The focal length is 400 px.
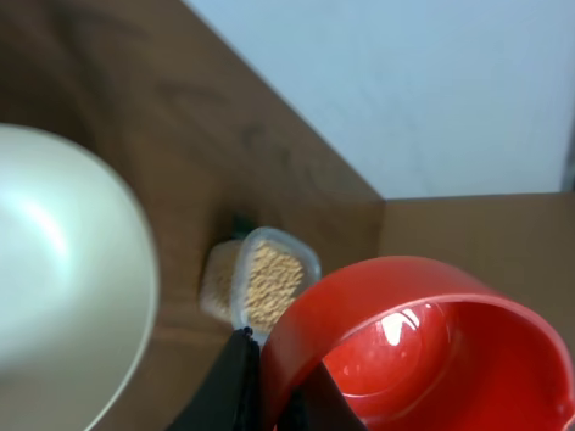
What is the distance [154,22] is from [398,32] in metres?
0.255

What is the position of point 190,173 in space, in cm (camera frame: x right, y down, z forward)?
(-10.5, -4.5, 42.4)

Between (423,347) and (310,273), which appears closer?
(423,347)

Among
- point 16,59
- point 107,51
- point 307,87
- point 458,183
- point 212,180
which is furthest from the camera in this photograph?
point 458,183

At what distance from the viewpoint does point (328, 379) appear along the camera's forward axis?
72mm

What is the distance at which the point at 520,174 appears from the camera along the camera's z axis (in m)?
0.764

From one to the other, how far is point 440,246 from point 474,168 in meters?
0.211

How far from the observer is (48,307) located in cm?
25.2

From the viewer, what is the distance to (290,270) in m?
0.505

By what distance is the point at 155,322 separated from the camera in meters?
0.382

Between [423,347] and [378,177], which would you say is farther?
[378,177]

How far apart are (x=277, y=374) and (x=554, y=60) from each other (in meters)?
0.529

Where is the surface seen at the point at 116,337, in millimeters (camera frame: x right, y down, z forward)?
(-108, 77, 245)

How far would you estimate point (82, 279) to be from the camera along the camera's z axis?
0.262 meters

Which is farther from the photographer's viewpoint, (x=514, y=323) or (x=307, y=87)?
(x=307, y=87)

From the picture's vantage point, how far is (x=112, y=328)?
0.816 ft

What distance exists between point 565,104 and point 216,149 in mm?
467

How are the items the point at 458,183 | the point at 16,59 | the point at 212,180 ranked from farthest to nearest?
the point at 458,183, the point at 212,180, the point at 16,59

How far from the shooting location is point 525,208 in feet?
2.746

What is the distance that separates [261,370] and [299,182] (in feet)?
1.829

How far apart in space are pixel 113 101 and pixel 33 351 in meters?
0.211

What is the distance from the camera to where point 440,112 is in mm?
586

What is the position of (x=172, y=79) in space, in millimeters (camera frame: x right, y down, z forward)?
(-118, -139, 401)
